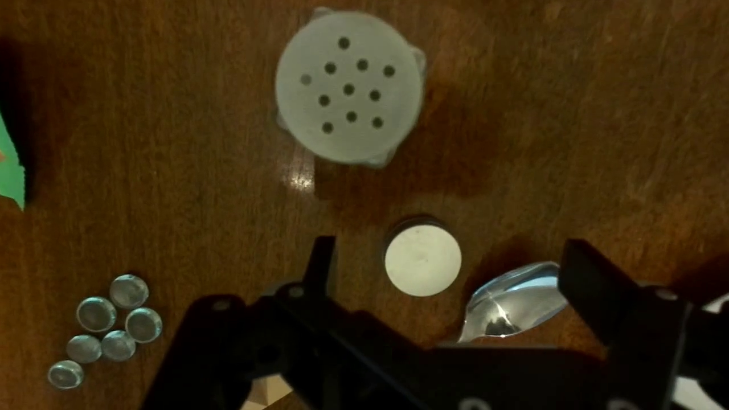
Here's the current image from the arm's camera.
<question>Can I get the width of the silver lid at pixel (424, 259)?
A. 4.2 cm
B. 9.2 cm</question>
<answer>A</answer>
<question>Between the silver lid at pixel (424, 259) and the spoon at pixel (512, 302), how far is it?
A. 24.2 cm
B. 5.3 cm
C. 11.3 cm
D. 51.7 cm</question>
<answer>B</answer>
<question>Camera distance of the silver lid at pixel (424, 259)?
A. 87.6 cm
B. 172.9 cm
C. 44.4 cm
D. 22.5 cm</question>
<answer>D</answer>
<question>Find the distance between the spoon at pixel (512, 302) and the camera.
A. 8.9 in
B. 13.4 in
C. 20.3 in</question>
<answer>A</answer>
